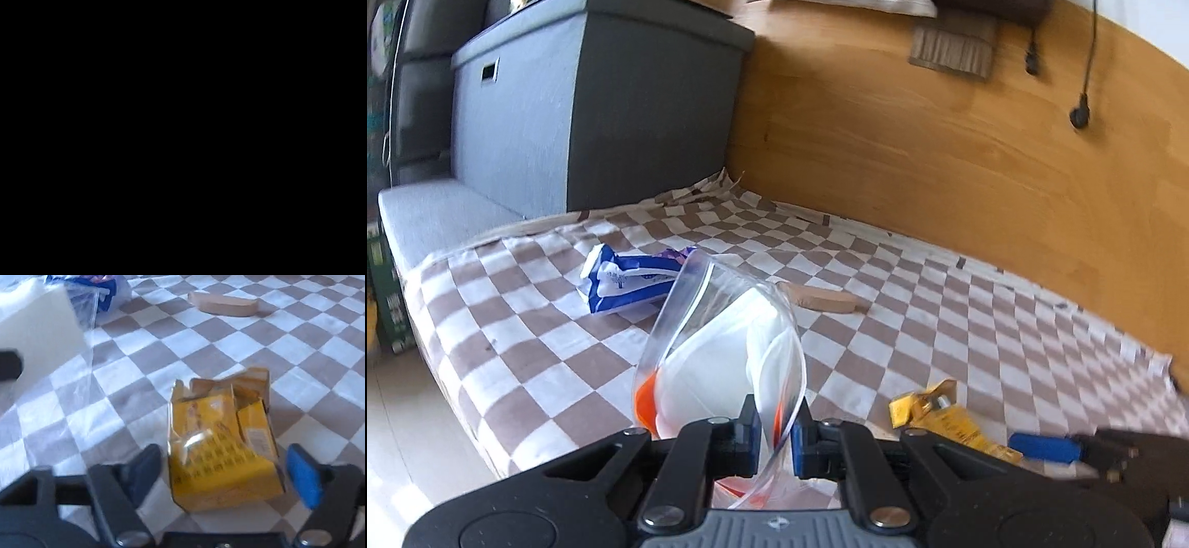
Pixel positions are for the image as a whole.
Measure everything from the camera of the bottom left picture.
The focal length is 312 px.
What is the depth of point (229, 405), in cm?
14.2
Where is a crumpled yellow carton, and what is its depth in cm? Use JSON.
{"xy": [222, 450], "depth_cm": 12.4}
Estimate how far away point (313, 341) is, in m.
0.306
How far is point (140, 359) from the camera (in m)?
0.276
